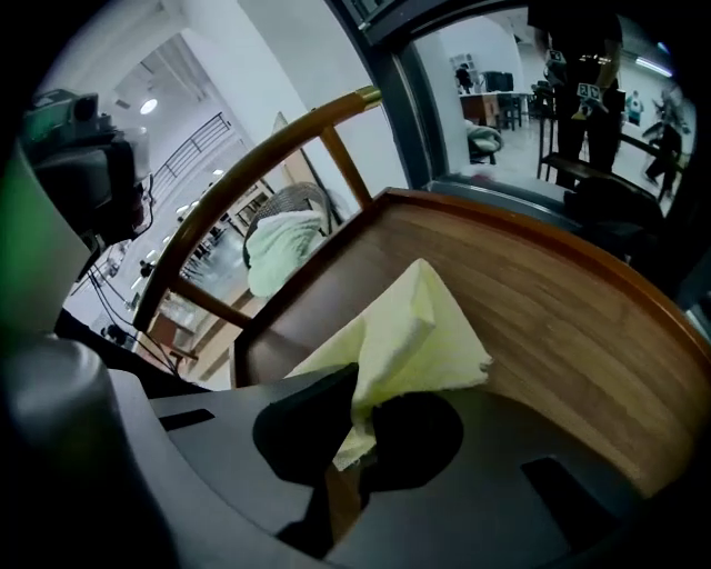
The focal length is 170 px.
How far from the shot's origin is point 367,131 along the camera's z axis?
1.451 ft

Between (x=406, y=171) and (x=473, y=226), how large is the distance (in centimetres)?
60.4

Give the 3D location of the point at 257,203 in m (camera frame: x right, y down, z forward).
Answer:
(-1.356, -0.997, 1.793)

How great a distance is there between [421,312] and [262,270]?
26.88 inches

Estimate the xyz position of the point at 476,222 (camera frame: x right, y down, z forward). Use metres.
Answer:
(0.099, -0.053, 0.129)

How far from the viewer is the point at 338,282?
16.8 cm

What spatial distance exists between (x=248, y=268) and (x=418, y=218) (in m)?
0.834

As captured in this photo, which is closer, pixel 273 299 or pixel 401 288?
pixel 401 288

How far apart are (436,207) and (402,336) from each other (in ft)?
0.439

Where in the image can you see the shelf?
(543,323)

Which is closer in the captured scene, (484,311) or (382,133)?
(484,311)

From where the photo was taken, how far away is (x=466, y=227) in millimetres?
132

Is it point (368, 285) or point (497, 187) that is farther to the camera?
point (497, 187)

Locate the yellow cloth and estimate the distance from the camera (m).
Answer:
(413,332), 0.100 m

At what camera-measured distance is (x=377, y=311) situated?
4.78 inches

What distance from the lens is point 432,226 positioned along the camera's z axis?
0.151 meters

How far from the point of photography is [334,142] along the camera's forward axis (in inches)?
5.90

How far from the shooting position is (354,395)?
0.095m

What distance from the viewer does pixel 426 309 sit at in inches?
4.13
